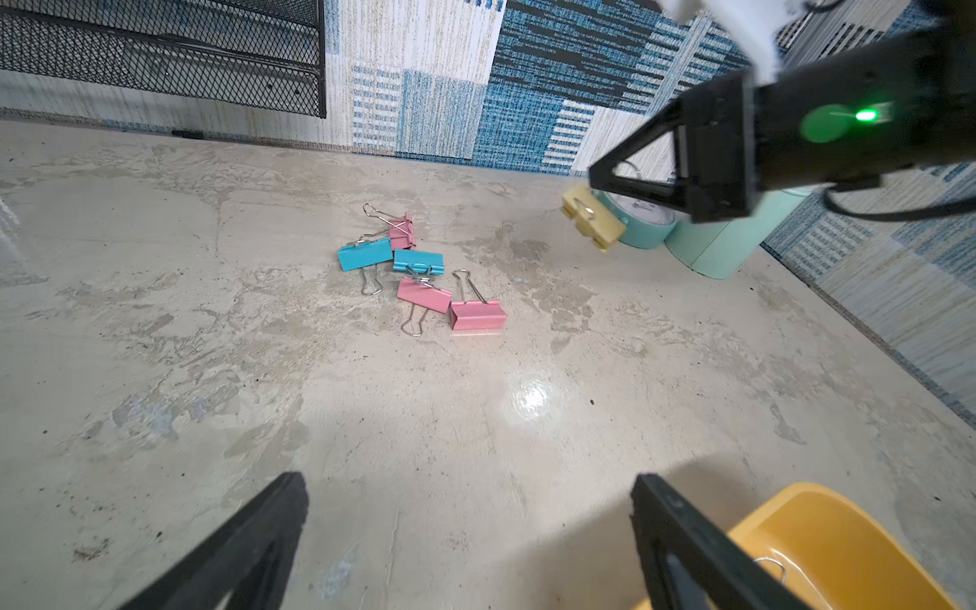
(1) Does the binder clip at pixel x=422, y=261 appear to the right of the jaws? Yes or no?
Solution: No.
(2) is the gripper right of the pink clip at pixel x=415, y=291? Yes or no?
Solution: Yes.
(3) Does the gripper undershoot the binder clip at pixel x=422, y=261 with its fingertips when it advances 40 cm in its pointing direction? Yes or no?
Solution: No.
